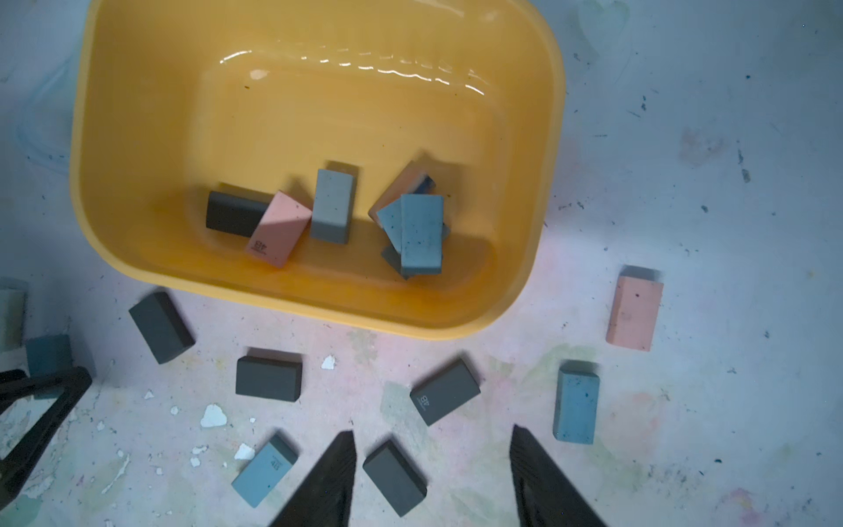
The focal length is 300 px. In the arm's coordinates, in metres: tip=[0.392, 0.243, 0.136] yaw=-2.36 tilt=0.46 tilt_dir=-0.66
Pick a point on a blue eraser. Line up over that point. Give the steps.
Blue eraser: at (264, 471)
Spot straight below the gripper: (436, 345)
Error right in the image ≈ -0.126 m
Error up in the image ≈ -0.087 m
Image right, in the arm's axes = (cos(yaw), sin(yaw)) = (cos(-2.36), sin(-2.36)) = (-0.710, -0.704)
Image up, in the arm's axes = (-sin(yaw), cos(yaw)) = (0.704, -0.710)
Move = error right × image right + error up × image up = -0.126 × (-0.710, -0.704) + (-0.087) × (0.704, -0.710) = (0.028, 0.150) m
Goal = tip + move = (0.392, 0.243) + (0.028, 0.150) = (0.420, 0.393) m
Length of the move = √(0.028² + 0.150²) = 0.153 m
Already lined up (within 0.02 m)? 0.153 ≥ 0.02, so no
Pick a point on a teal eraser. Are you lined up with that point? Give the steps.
Teal eraser: at (335, 183)
Spot straight below the gripper: (436, 345)
Error right in the image ≈ -0.068 m
Error up in the image ≈ 0.104 m
Image right, in the arm's axes = (cos(yaw), sin(yaw)) = (cos(-2.36), sin(-2.36)) = (-0.710, -0.704)
Image up, in the arm's axes = (-sin(yaw), cos(yaw)) = (0.704, -0.710)
Move = error right × image right + error up × image up = -0.068 × (-0.710, -0.704) + 0.104 × (0.704, -0.710) = (0.121, -0.026) m
Goal = tip + move = (0.392, 0.243) + (0.121, -0.026) = (0.513, 0.217) m
Length of the move = √(0.121² + (-0.026)²) = 0.124 m
Lined up (within 0.02 m)? 0.124 ≥ 0.02, so no
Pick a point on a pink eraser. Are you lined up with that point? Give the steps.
Pink eraser: at (636, 293)
Spot straight below the gripper: (436, 345)
Error right in the image ≈ 0.134 m
Error up in the image ≈ 0.037 m
Image right, in the arm's axes = (cos(yaw), sin(yaw)) = (cos(-2.36), sin(-2.36)) = (-0.710, -0.704)
Image up, in the arm's axes = (-sin(yaw), cos(yaw)) = (0.704, -0.710)
Move = error right × image right + error up × image up = 0.134 × (-0.710, -0.704) + 0.037 × (0.704, -0.710) = (-0.069, -0.121) m
Goal = tip + move = (0.392, 0.243) + (-0.069, -0.121) = (0.323, 0.122) m
Length of the move = √((-0.069)² + (-0.121)²) = 0.139 m
Lined up (within 0.02 m)? 0.139 ≥ 0.02, so no
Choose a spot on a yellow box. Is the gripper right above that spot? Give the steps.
Yellow box: at (238, 94)
Spot straight below the gripper: (436, 345)
Error right in the image ≈ -0.141 m
Error up in the image ≈ 0.167 m
Image right, in the arm's axes = (cos(yaw), sin(yaw)) = (cos(-2.36), sin(-2.36)) = (-0.710, -0.704)
Image up, in the arm's axes = (-sin(yaw), cos(yaw)) = (0.704, -0.710)
Move = error right × image right + error up × image up = -0.141 × (-0.710, -0.704) + 0.167 × (0.704, -0.710) = (0.218, -0.019) m
Goal = tip + move = (0.392, 0.243) + (0.218, -0.019) = (0.610, 0.224) m
Length of the move = √(0.218² + (-0.019)²) = 0.219 m
Lined up (within 0.02 m)? 0.219 ≥ 0.02, so no
